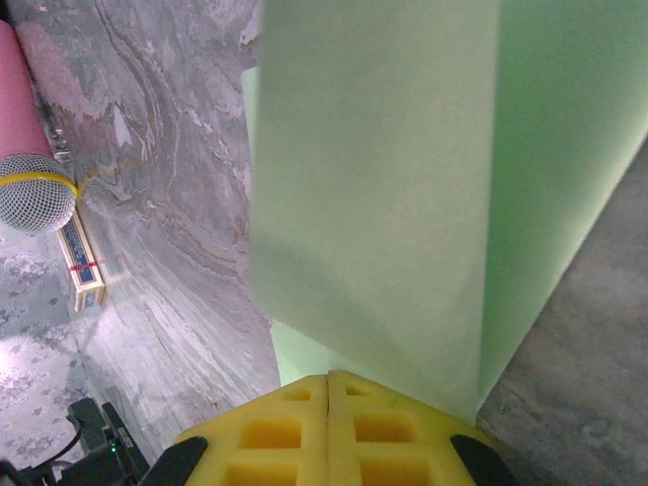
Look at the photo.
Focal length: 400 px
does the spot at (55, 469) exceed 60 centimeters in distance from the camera No
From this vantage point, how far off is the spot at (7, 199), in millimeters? It's 254 millimeters away.
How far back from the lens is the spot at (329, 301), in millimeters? The spot at (329, 301) sits about 90 millimeters away.
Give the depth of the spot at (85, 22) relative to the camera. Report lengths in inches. Depth: 6.8 inches.
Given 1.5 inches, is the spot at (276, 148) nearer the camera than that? No
